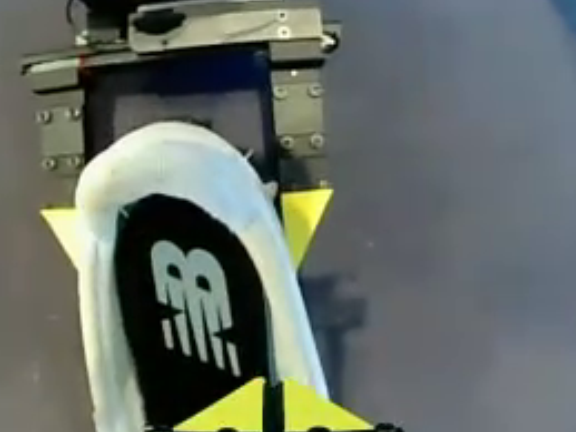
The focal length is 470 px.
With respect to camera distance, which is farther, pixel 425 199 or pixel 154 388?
pixel 425 199

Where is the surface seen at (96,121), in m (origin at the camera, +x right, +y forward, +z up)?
(-0.102, 0.232, 0.050)

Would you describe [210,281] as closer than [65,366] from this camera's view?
Yes

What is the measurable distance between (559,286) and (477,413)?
9.3 centimetres

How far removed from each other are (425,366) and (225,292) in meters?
0.125

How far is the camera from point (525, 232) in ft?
0.842

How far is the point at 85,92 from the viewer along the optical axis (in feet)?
0.596

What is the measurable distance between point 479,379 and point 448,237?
85 millimetres

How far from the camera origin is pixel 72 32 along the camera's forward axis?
236 millimetres

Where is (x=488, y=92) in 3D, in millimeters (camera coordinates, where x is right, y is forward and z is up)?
(123, 264, 75)

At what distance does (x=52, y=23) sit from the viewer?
0.235 meters

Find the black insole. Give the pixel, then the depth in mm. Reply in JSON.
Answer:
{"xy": [192, 310], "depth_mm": 184}

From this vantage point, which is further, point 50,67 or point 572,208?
point 572,208

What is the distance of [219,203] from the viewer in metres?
0.116

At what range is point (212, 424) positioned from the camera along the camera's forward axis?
9.2cm

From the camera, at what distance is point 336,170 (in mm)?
246

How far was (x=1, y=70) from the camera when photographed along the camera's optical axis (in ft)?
0.747

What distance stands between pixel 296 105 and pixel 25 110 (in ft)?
0.514
